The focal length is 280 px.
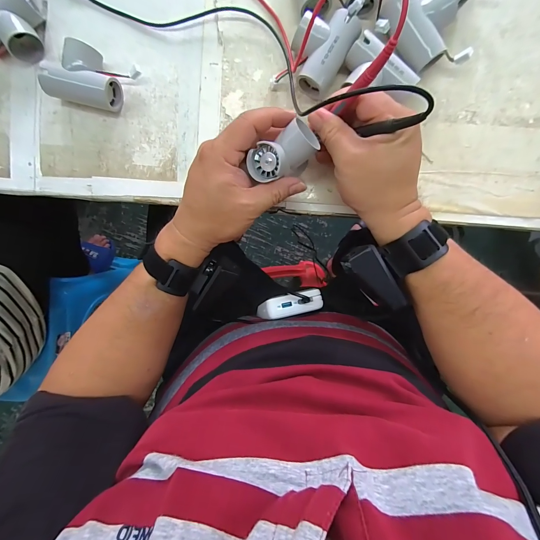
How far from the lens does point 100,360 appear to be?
267 mm

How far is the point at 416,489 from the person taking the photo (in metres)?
0.160

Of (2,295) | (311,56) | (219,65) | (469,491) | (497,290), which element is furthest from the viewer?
(2,295)

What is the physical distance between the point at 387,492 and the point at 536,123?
15.36 inches

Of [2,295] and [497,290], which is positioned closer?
[497,290]

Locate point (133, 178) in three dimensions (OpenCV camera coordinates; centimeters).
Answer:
(-16.1, -10.9, 32.1)

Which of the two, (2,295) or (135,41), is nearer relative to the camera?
(135,41)

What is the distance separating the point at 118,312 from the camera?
27.4cm

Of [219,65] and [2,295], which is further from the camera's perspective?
[2,295]

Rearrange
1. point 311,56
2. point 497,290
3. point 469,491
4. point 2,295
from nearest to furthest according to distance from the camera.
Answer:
1. point 469,491
2. point 497,290
3. point 311,56
4. point 2,295

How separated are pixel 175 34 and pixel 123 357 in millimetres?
355

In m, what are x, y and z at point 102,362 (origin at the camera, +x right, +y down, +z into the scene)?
(-0.163, 0.089, 0.267)

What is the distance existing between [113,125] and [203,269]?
0.657ft

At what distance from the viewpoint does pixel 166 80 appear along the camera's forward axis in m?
0.308

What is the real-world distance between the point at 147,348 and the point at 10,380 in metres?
0.479

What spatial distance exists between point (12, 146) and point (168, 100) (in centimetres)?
19.5

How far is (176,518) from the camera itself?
150mm

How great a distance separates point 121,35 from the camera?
0.304 meters

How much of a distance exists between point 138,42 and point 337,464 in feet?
1.454

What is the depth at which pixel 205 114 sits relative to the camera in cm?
30.7

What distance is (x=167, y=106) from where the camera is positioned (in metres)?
0.310

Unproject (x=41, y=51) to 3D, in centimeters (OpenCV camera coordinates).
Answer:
(-25.9, -24.8, 30.3)

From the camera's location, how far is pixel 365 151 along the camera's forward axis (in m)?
0.230
